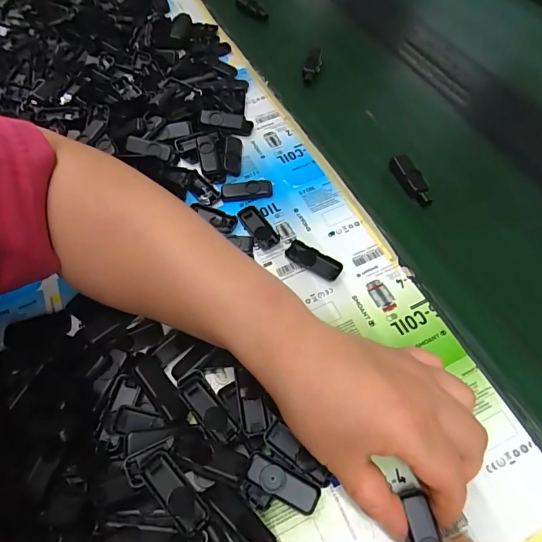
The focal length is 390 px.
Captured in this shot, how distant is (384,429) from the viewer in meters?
0.19

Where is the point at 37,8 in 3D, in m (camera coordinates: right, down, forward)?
(-0.296, -0.333, 0.497)

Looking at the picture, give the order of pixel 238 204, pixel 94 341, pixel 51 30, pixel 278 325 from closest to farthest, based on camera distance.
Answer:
pixel 278 325, pixel 94 341, pixel 238 204, pixel 51 30

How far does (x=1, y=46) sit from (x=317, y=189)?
0.43 m

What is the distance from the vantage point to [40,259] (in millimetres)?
231

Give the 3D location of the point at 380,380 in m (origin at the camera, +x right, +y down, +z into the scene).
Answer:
(0.056, 0.056, 0.200)

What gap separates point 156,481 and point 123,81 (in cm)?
37.2

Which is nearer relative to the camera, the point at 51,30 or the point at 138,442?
the point at 138,442

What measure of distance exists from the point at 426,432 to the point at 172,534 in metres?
0.15

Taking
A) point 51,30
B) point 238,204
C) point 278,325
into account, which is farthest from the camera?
point 51,30

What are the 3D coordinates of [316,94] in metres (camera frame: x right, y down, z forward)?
(0.052, -0.204, 0.454)

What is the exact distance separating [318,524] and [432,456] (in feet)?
0.28

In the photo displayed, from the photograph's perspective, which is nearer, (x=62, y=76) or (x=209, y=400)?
(x=209, y=400)

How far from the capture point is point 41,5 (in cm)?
49.8

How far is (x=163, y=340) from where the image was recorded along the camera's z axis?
0.928 ft

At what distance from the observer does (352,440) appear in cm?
19.6

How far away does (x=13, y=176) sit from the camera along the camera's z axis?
20.8 cm

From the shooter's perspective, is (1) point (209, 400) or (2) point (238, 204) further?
(2) point (238, 204)

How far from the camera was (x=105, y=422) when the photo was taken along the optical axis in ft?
0.82

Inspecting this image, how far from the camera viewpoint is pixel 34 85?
0.40m

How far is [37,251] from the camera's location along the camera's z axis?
222 mm

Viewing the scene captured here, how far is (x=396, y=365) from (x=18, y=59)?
50.5 cm

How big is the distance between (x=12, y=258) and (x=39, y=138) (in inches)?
2.80
